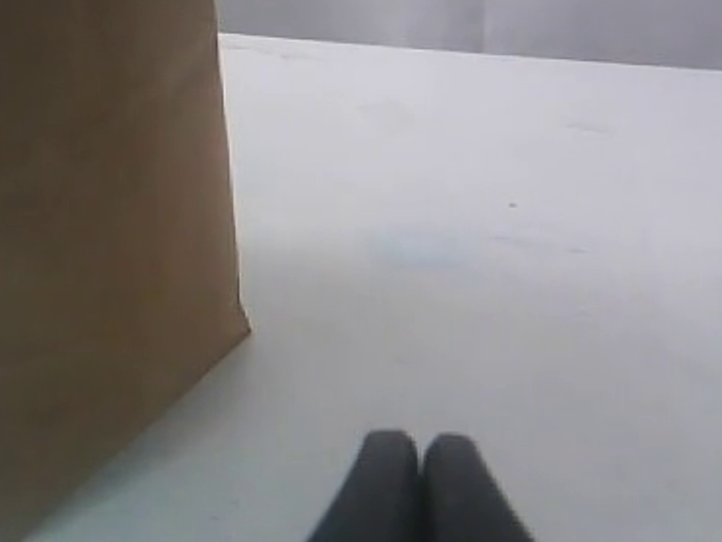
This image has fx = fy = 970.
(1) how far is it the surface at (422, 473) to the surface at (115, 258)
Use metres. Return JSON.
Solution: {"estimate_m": 0.247}
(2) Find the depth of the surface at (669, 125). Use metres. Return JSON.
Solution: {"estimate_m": 0.628}
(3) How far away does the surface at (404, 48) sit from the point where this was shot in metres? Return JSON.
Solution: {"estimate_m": 0.813}
